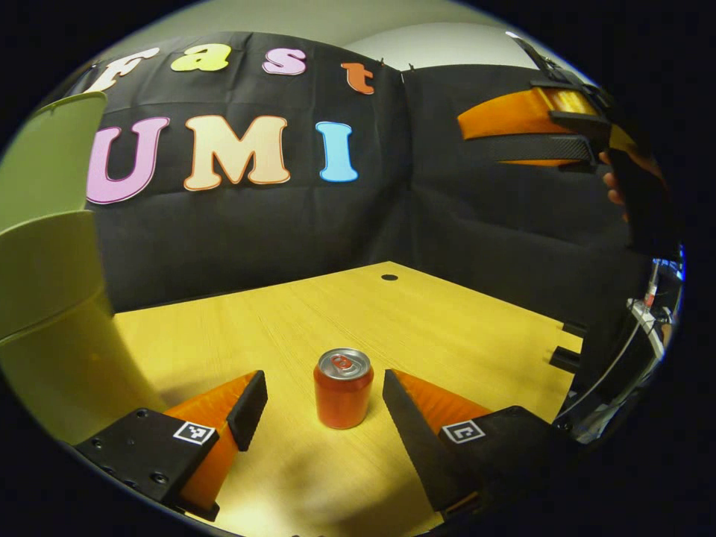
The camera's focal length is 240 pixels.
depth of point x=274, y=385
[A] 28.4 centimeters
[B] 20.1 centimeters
[A]

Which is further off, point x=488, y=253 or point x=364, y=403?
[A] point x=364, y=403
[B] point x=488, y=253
[B]

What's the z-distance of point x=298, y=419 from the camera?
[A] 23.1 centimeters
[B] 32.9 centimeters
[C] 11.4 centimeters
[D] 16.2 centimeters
[A]

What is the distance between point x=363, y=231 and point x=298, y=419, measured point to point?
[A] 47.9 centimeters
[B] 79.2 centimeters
[B]

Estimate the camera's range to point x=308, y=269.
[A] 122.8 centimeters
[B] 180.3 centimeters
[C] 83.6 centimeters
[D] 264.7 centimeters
[C]

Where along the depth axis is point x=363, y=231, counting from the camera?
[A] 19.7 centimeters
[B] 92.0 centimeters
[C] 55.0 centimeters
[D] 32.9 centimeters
[B]

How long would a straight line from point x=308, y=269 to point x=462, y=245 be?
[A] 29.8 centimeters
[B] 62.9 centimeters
[B]

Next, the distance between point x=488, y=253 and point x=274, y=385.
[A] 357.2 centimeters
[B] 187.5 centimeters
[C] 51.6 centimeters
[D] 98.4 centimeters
[D]

